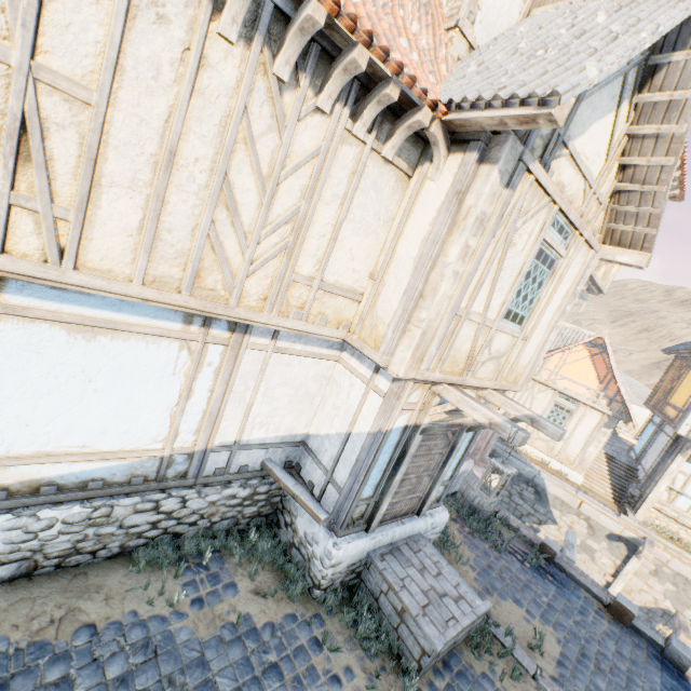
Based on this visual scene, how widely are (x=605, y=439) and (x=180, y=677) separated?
16.9m

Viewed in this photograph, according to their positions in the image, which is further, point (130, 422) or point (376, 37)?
point (130, 422)

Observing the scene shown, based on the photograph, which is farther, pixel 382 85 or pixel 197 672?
pixel 197 672

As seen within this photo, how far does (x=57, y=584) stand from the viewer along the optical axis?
14.5 feet

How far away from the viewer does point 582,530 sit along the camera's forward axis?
1353 centimetres

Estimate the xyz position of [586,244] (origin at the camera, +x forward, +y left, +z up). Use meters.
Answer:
(5.94, -4.15, 1.74)

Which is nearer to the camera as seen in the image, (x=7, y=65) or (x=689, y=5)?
(x=7, y=65)

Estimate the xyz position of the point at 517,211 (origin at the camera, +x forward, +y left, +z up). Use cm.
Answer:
(434, -216, 169)

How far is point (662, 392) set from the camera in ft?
53.4

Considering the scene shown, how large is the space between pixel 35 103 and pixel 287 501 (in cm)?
611

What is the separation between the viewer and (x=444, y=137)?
4102mm

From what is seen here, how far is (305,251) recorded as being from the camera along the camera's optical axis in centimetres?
423

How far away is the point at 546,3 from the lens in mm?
6000

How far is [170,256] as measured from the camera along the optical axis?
341 cm

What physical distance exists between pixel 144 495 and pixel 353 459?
10.1ft

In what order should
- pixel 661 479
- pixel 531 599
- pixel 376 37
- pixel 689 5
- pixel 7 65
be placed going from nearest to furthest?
1. pixel 7 65
2. pixel 376 37
3. pixel 689 5
4. pixel 531 599
5. pixel 661 479

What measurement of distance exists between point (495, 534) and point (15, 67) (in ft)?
37.7

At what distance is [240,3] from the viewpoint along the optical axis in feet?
9.19

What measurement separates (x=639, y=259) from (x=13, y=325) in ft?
29.8

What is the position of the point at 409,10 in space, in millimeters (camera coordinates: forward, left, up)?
(4562, -848, 4427)

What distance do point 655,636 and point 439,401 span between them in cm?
802

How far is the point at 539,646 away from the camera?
20.5 feet

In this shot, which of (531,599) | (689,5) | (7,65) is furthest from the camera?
(531,599)
